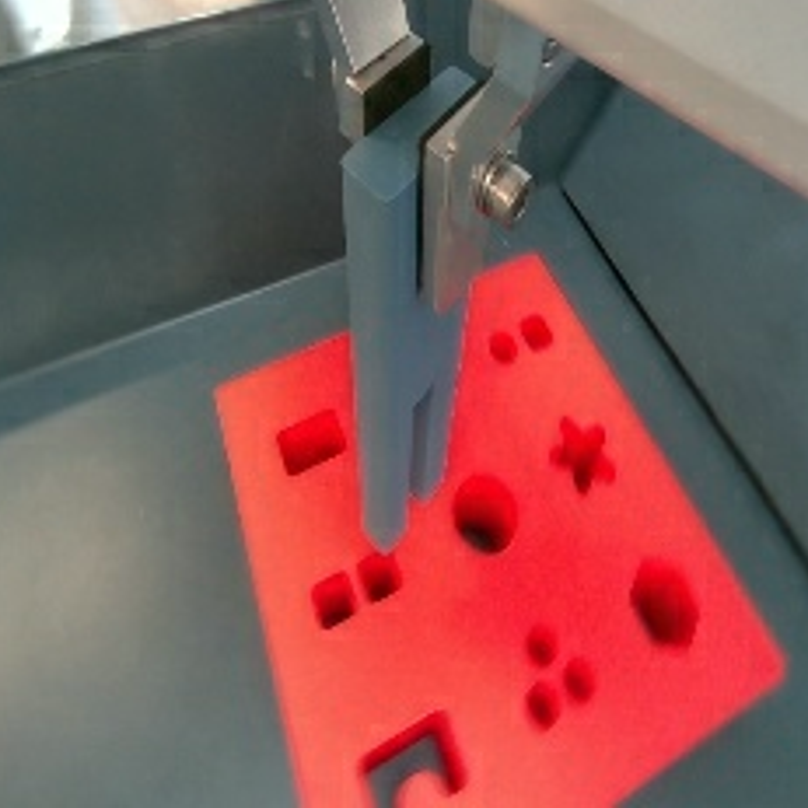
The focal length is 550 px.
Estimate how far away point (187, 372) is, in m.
0.39
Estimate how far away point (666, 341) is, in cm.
41.0
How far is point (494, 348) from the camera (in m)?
0.36
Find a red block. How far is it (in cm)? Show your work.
Location: (557, 624)
Edge pixels: (270, 655), (677, 485)
Span in the image = √((677 − 270)² + (655 − 485)²) = 441 px
True span ≈ 23.0 cm
Depth = focal length × true span / span in the image = 550 × 23.0 / 441 = 28.7 cm
